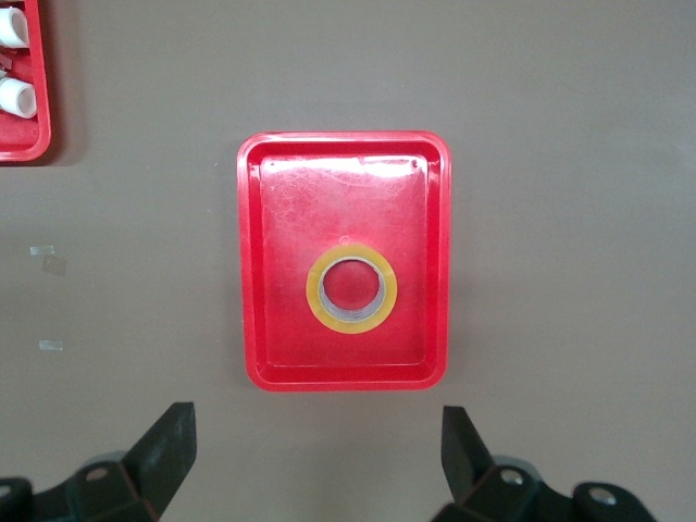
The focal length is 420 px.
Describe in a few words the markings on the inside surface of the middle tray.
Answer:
Fine, faint scratches
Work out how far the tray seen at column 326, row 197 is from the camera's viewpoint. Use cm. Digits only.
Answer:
54.8
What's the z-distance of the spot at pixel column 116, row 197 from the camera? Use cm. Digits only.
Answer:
54.6
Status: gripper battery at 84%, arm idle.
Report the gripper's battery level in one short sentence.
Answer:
The gripper's battery is at 84%.
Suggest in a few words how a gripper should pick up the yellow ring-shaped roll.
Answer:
Grip it gently by its rim
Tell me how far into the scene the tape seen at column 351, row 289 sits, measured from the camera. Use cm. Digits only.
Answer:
56.4
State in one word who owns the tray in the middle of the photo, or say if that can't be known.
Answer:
Unknown
